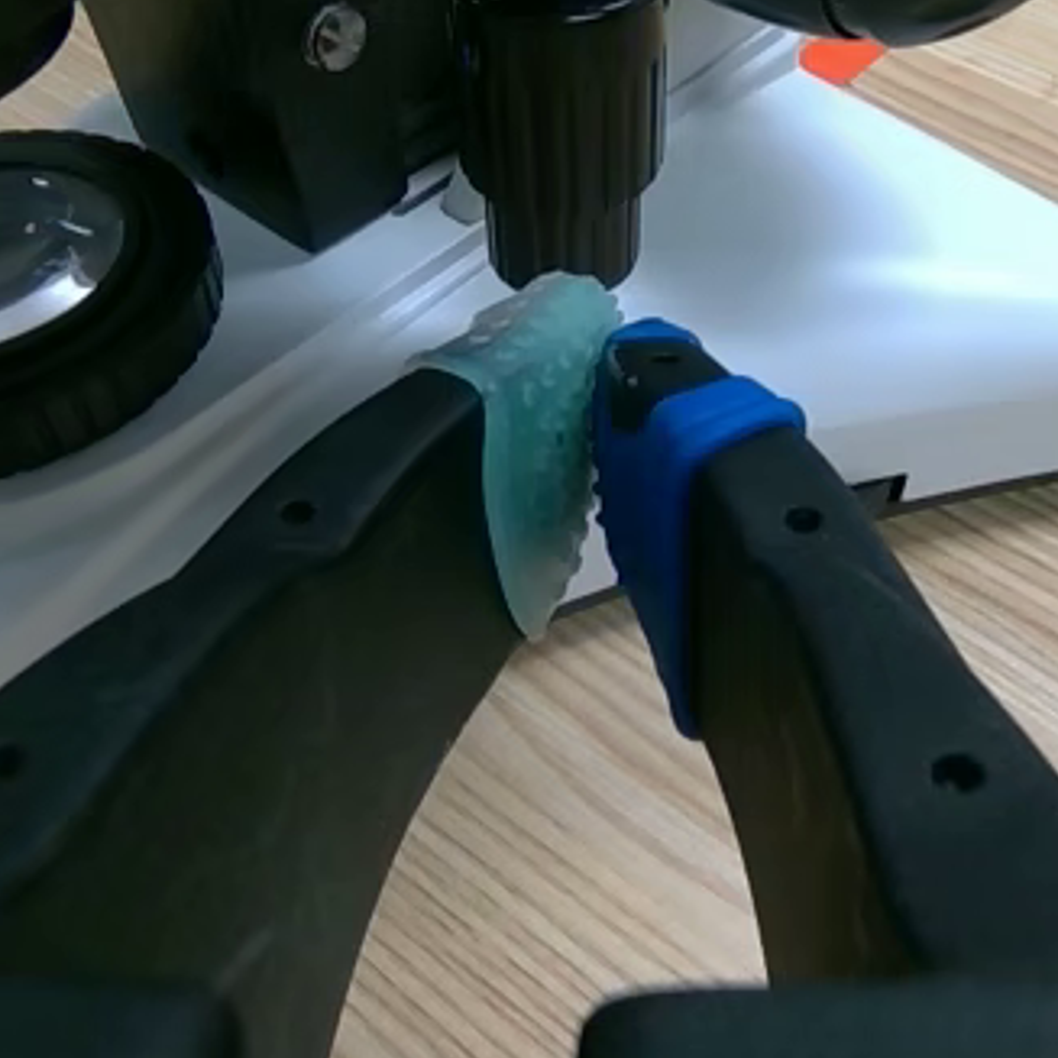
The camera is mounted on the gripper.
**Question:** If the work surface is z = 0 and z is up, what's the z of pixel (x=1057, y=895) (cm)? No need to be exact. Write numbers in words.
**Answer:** Fifteen centimetres

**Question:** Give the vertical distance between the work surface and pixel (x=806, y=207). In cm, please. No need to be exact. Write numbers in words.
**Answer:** Five centimetres

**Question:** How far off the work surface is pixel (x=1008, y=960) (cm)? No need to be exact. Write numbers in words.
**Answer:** Fifteen centimetres

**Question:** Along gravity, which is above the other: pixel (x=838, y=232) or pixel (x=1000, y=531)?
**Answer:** Pixel (x=838, y=232)

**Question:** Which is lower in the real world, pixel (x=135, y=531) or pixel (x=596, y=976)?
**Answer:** Pixel (x=596, y=976)

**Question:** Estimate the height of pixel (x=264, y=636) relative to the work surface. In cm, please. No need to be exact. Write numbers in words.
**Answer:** Fourteen centimetres

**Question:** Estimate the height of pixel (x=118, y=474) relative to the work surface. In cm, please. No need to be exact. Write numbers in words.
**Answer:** Seven centimetres

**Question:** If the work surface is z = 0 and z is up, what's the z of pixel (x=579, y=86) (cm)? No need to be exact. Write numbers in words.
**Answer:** Twelve centimetres

